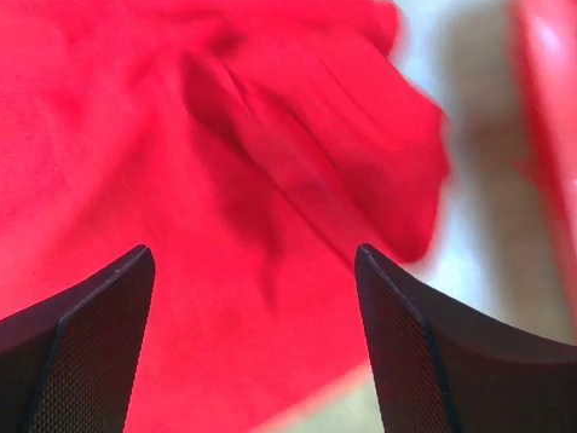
Prompt: Find the depth of the red shirt at <243, 143>.
(A) 476 mm
(B) 320 mm
(C) 215 mm
(D) 707 mm
Response: (C) 215 mm

Prompt: Find the depth of the surface at <201, 161>.
(A) 348 mm
(B) 219 mm
Response: (B) 219 mm

Prompt: Find the depth of the surface at <385, 205>.
(A) 218 mm
(B) 369 mm
Response: (A) 218 mm

Prompt: Find the depth of the surface at <348, 265>.
(A) 104 mm
(B) 226 mm
(C) 48 mm
Response: (B) 226 mm

